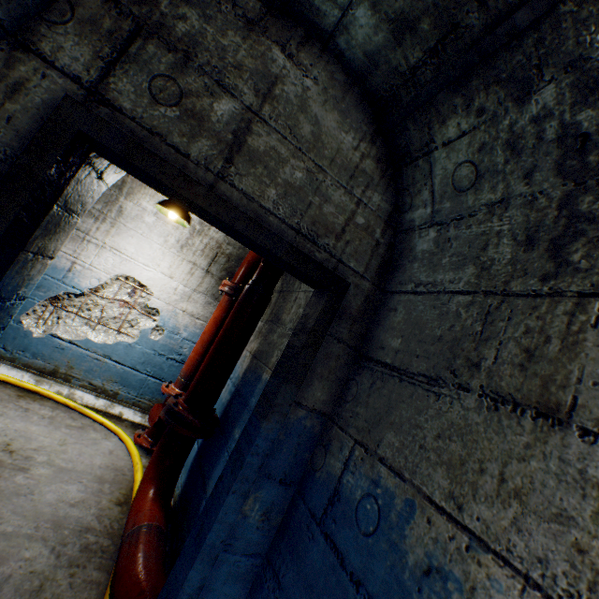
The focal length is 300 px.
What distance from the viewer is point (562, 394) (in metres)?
0.72

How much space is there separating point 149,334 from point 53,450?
166cm

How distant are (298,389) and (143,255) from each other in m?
3.63

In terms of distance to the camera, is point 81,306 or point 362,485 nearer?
point 362,485

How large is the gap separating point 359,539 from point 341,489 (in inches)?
7.2

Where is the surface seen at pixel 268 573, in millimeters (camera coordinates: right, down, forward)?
(-130, 1136, 1243)

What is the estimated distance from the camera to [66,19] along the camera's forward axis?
39.5 inches

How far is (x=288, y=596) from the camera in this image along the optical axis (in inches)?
43.2

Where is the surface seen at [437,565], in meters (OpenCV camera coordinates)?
(0.35, 0.68, 0.76)

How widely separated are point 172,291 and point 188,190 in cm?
341

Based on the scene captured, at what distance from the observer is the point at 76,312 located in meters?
3.81

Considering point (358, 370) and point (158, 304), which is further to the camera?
point (158, 304)

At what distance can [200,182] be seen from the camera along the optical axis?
1.18 meters

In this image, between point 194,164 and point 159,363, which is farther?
point 159,363

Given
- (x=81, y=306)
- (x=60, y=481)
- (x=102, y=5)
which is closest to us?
(x=102, y=5)

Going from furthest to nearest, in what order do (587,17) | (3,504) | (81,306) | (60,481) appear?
(81,306)
(60,481)
(3,504)
(587,17)

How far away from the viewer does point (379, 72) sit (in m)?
1.32

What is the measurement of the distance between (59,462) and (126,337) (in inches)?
66.0

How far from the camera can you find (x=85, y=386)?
152 inches

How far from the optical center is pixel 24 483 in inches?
89.6

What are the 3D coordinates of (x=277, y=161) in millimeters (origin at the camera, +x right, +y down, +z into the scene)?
(-95, -596, 1294)

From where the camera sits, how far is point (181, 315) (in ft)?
14.1

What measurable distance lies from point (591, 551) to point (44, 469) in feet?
11.3
